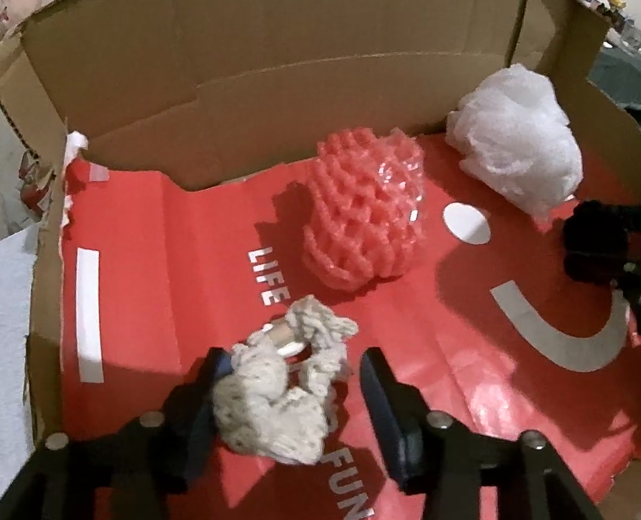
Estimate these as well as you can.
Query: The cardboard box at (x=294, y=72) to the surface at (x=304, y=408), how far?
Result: roughly 155 millimetres
